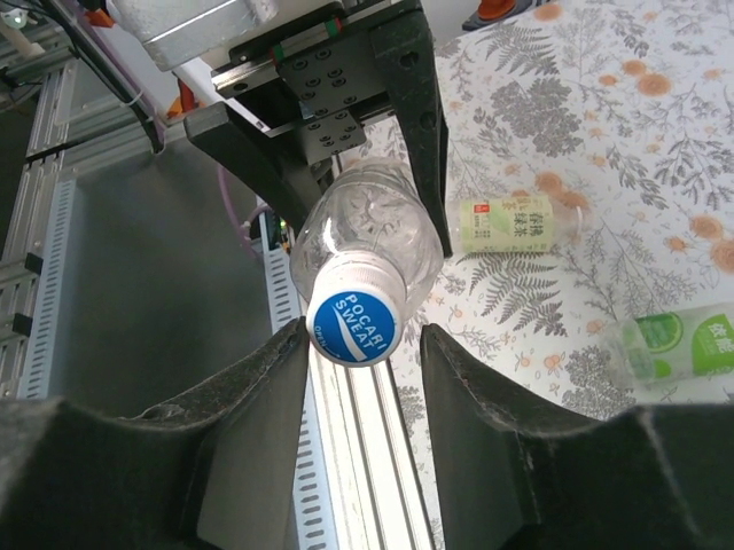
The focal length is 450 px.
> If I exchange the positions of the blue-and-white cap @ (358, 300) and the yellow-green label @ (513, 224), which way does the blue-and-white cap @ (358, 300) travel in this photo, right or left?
right
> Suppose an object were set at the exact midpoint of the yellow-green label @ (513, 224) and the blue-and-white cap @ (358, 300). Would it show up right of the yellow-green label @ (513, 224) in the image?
no
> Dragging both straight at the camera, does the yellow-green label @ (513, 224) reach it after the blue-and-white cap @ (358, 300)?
yes
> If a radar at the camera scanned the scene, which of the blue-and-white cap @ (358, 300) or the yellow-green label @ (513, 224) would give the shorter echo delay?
the blue-and-white cap
